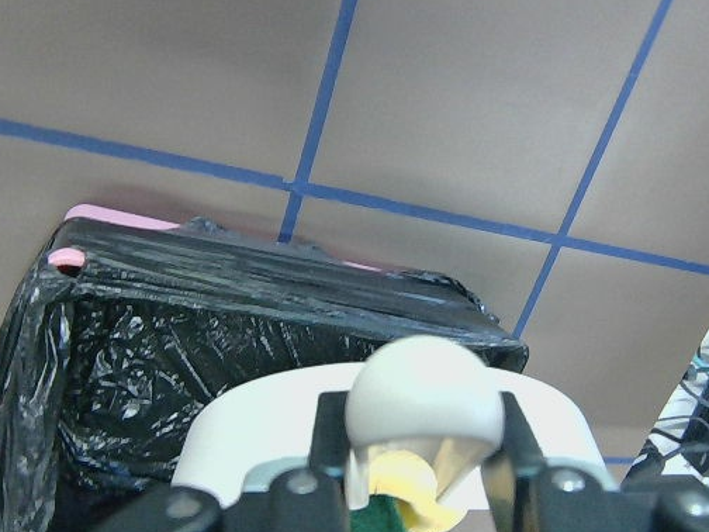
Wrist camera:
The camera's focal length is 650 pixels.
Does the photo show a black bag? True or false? True.
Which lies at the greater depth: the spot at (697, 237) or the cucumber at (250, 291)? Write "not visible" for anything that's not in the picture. not visible
